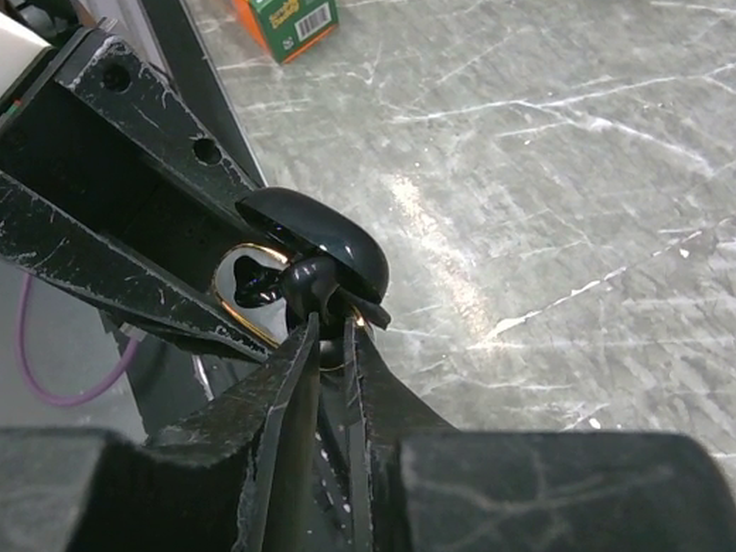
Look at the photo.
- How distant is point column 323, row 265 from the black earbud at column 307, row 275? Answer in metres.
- 0.005m
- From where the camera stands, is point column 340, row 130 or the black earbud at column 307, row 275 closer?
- the black earbud at column 307, row 275
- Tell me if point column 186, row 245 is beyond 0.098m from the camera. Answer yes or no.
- yes
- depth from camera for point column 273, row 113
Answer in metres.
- 0.488m
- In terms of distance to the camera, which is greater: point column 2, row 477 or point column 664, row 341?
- point column 664, row 341
